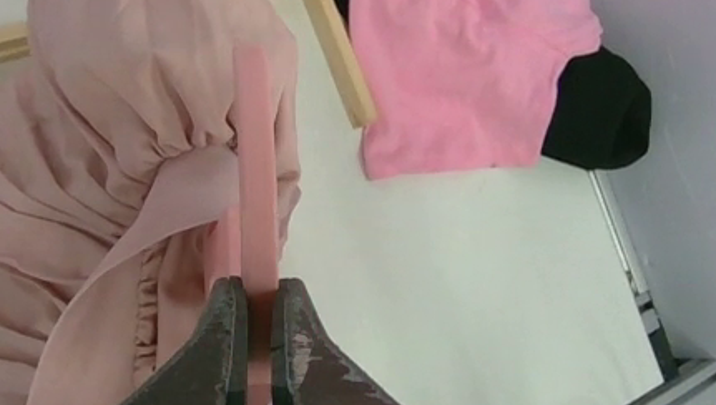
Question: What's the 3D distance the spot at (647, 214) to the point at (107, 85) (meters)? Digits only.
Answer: 0.663

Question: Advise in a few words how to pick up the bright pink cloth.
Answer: Pinch an edge and lift gently

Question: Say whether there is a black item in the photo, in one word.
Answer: Yes

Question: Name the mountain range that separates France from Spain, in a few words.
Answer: The Pyrenees

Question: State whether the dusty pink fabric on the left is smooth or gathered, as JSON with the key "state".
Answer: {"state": "gathered"}

